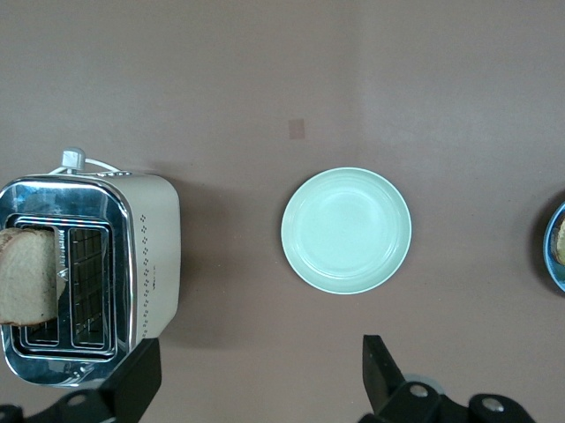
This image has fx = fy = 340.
<question>For the shortest reach from an image edge to the toaster, should the arm enter from the left or right edge?</question>
<answer>Left</answer>
<question>Taking the gripper as zero, is the toaster's sideways error toward the camera's left or right?</question>
<answer>Left</answer>
